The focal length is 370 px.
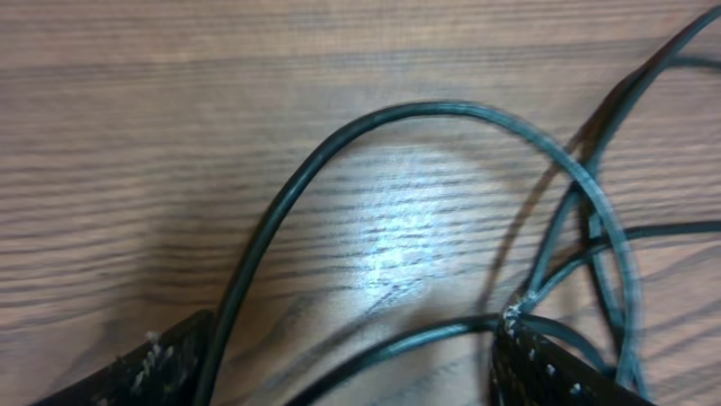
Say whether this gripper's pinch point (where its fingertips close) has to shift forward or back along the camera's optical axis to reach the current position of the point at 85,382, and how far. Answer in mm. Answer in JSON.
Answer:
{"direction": "back", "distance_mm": 37}

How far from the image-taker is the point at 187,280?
12.4 cm

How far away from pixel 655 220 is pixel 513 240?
0.203 ft

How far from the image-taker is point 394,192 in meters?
0.136

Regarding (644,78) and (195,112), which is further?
(644,78)

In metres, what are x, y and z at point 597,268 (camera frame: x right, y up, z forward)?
(0.091, -0.025, 0.140)

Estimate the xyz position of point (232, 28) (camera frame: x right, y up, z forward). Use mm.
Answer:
(-49, 67, 139)

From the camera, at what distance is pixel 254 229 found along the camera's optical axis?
12.9 centimetres

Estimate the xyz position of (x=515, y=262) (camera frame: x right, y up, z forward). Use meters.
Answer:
(0.058, -0.022, 0.137)

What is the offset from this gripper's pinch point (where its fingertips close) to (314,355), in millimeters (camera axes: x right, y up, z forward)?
(-15, -18, 29)

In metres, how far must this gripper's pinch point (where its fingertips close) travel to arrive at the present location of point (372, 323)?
0.034

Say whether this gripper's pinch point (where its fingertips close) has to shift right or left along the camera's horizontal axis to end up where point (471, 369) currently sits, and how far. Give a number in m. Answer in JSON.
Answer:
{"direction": "right", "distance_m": 0.040}

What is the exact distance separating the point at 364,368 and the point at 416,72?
112mm

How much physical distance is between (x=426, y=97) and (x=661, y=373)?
138mm

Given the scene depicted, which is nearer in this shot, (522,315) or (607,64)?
(522,315)

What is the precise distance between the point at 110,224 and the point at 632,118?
0.206 meters

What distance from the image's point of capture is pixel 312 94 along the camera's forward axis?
139 mm

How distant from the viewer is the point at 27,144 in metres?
0.125

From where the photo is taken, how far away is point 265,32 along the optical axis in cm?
14.0

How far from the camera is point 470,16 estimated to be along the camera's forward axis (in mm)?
151

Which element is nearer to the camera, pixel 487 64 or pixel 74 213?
pixel 74 213

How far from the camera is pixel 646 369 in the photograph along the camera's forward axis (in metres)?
0.136

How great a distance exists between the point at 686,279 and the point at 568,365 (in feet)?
0.389

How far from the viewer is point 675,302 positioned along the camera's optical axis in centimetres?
14.2
